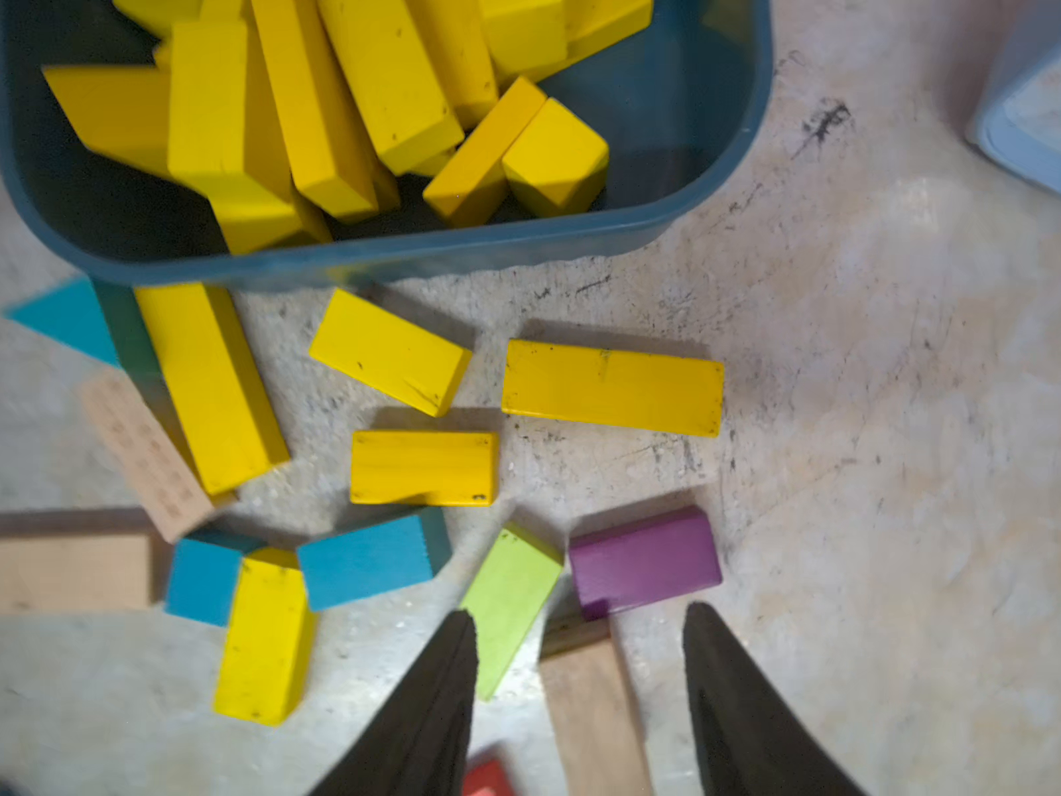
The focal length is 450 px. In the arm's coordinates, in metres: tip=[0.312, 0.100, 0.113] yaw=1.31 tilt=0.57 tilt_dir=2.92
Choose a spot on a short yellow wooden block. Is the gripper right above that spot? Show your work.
Short yellow wooden block: at (563, 383)
Where the gripper would land: (581, 547)
Offset right in the image ≈ -0.009 m
Offset up in the image ≈ 0.063 m
Image right, in the arm's axes = (cos(yaw), sin(yaw)) = (cos(1.31), sin(1.31)) = (0.258, 0.966)
Image up, in the arm's axes = (-sin(yaw), cos(yaw)) = (-0.966, 0.258)
Move = offset right * image right + offset up * image up = -0.009 * (0.258, 0.966) + 0.063 * (-0.966, 0.258) = (-0.063, 0.008) m
Target = tip + move = (0.312, 0.100) + (-0.063, 0.008) = (0.249, 0.108) m
Length of the move = sqrt((-0.063)^2 + 0.008^2) = 0.064 m
Lined up (within 0.02 m)? 0.064 >= 0.02, so no
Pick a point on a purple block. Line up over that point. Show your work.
Purple block: at (643, 562)
Where the gripper would land: (581, 547)
Offset right in the image ≈ 0.025 m
Offset up in the image ≈ -0.006 m
Image right, in the arm's axes = (cos(yaw), sin(yaw)) = (cos(1.31), sin(1.31)) = (0.258, 0.966)
Image up, in the arm's axes = (-sin(yaw), cos(yaw)) = (-0.966, 0.258)
Move = offset right * image right + offset up * image up = 0.025 * (0.258, 0.966) + (-0.006) * (-0.966, 0.258) = (0.012, 0.023) m
Target = tip + move = (0.312, 0.100) + (0.012, 0.023) = (0.324, 0.123) m
Length of the move = sqrt(0.012^2 + 0.023^2) = 0.026 m
Lined up to begin with (within 0.02 m)? 0.026 >= 0.02, so no
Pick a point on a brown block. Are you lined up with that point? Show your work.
Brown block: at (581, 661)
Where the gripper would land: (581, 547)
Offset right in the image ≈ 0.000 m
Offset up in the image ≈ -0.036 m
Image right, in the arm's axes = (cos(yaw), sin(yaw)) = (cos(1.31), sin(1.31)) = (0.258, 0.966)
Image up, in the arm's axes = (-sin(yaw), cos(yaw)) = (-0.966, 0.258)
Move = offset right * image right + offset up * image up = 0.000 * (0.258, 0.966) + (-0.036) * (-0.966, 0.258) = (0.035, -0.009) m
Target = tip + move = (0.312, 0.100) + (0.035, -0.009) = (0.347, 0.091) m
Length of the move = sqrt(0.035^2 + (-0.009)^2) = 0.036 m
Lined up (within 0.02 m)? 0.036 >= 0.02, so no
